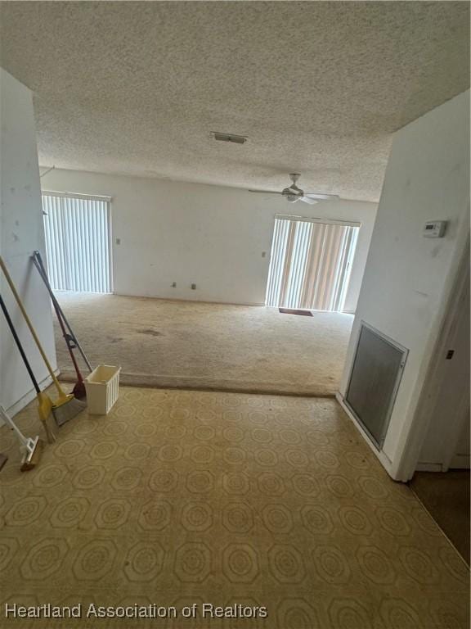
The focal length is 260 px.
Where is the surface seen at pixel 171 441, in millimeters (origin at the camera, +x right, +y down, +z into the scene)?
(-460, 905, 1859)

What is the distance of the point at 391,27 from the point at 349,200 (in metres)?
4.61

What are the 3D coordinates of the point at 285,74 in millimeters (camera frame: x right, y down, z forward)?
(283, -1346, 1461)

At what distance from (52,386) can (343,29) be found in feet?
10.1

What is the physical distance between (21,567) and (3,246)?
5.97 ft

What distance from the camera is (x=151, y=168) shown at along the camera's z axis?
4062mm

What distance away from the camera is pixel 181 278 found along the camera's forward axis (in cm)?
553

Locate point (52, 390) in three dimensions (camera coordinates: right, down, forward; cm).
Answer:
(-162, 67, 230)

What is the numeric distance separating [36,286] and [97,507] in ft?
5.58

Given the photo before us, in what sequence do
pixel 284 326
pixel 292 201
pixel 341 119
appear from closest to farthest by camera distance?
pixel 341 119 → pixel 292 201 → pixel 284 326

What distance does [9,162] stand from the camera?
1.76m

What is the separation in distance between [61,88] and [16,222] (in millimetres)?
999

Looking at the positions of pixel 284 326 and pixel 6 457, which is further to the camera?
pixel 284 326

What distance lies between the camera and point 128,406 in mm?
2174

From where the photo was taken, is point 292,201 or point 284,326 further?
point 284,326

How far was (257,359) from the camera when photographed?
10.7 feet

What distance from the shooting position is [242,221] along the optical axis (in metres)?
5.31

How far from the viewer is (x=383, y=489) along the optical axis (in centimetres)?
164

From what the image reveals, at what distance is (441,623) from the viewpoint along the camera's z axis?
1.06 m

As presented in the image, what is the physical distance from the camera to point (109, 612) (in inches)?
39.6

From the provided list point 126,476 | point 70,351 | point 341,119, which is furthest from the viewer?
point 70,351

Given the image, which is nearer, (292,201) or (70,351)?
(70,351)

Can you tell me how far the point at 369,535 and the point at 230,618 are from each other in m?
0.80
